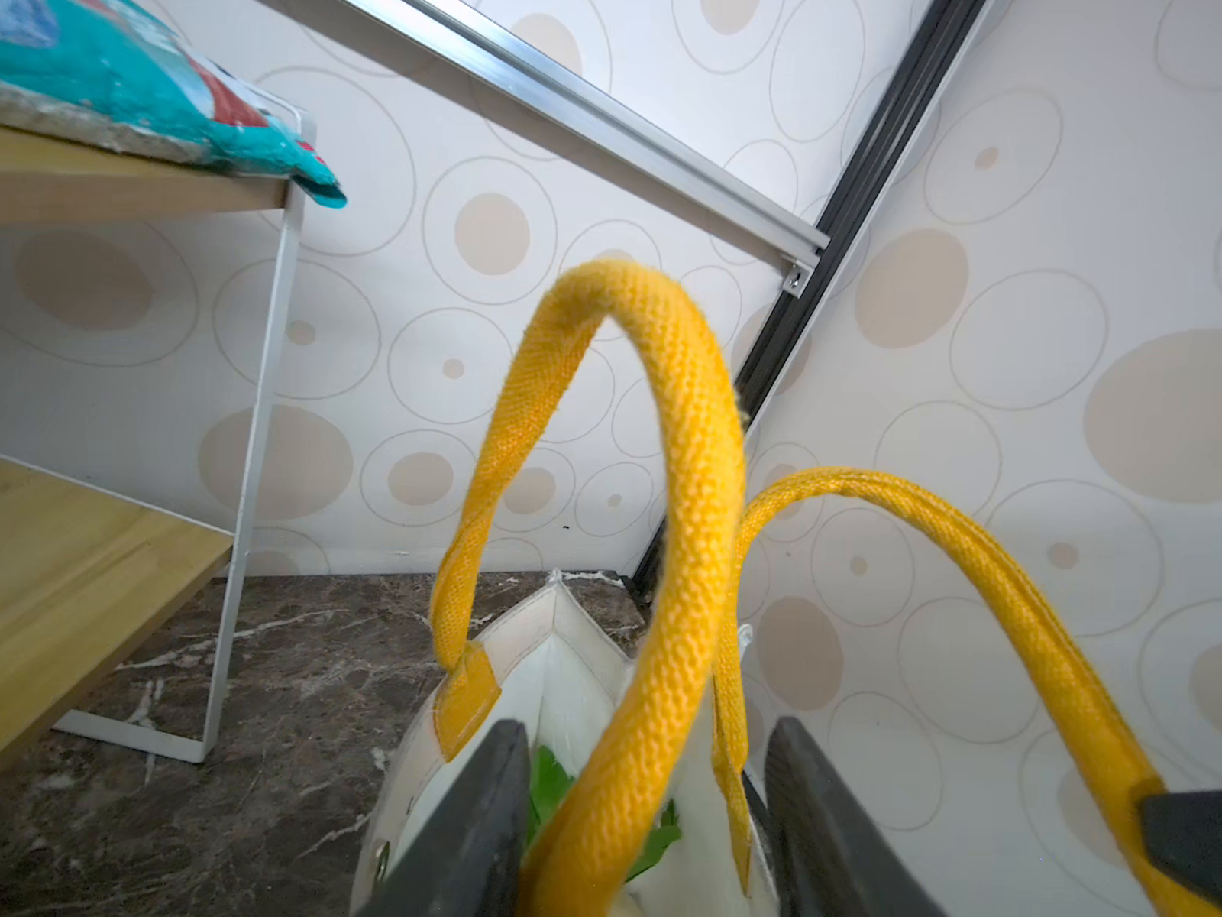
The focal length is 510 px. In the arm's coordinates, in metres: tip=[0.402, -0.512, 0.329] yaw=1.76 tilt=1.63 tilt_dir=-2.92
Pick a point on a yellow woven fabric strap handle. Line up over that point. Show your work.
Yellow woven fabric strap handle: at (1120, 778)
Going straight down, the gripper lands: below the picture
Offset right in the picture: about 0.141 m
Offset up in the picture: about 0.030 m
Picture right, in the arm's axes = (cos(yaw), sin(yaw)) = (cos(1.76), sin(1.76)) = (-0.188, 0.982)
Picture up, in the arm's axes = (-sin(yaw), cos(yaw)) = (-0.982, -0.188)
Move = offset right * picture right + offset up * picture up = 0.141 * (-0.188, 0.982) + 0.030 * (-0.982, -0.188) = (-0.056, 0.133) m
Target = tip + move = (0.402, -0.512) + (-0.056, 0.133) = (0.346, -0.379) m
Distance to move = sqrt((-0.056)^2 + 0.133^2) = 0.144 m
Lined up already (within 0.02 m)? 0.144 >= 0.02, so no
